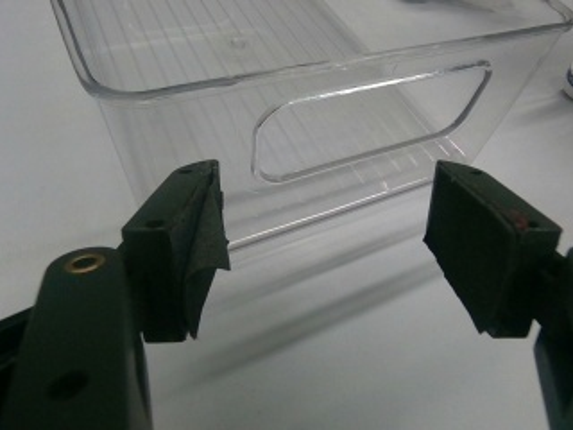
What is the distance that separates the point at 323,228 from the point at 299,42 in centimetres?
13.8

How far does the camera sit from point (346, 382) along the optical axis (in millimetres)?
132

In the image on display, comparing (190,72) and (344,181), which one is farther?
(190,72)

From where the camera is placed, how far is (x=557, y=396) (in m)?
0.06

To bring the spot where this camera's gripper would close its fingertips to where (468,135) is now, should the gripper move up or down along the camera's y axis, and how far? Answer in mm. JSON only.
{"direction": "up", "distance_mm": 31}

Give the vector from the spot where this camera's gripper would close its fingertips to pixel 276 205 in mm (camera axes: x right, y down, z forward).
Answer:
(-15, 0, 62)

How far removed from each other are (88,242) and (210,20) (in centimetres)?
16.4

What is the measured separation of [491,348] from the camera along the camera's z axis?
0.471 feet

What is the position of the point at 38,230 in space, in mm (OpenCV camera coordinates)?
(-94, 6, 153)

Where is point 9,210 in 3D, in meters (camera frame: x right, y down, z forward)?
(-0.107, -0.002, 0.156)

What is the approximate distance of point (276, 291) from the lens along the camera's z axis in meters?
0.15

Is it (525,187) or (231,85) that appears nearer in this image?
(231,85)

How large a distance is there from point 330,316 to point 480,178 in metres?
0.08

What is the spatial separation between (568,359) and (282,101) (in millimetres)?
82

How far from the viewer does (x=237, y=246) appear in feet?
0.51

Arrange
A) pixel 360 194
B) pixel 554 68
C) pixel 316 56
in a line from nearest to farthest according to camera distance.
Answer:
1. pixel 360 194
2. pixel 316 56
3. pixel 554 68

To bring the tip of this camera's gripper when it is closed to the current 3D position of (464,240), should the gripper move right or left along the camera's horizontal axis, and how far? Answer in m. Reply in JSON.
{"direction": "right", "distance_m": 0.032}

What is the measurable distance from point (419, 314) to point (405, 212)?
0.05 metres

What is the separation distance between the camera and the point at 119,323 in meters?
0.06

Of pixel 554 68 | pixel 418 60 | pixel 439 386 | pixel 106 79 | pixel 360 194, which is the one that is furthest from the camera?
pixel 554 68

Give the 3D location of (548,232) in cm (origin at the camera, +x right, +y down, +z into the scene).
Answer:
(5.1, 0.3, 7.3)

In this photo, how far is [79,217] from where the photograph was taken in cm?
15.8

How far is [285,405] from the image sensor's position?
0.13 meters

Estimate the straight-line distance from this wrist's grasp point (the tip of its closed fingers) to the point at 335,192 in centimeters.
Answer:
7.0

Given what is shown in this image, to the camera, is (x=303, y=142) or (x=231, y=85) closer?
(x=231, y=85)

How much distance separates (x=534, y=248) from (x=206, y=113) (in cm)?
7.7

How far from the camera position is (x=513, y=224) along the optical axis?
75 mm
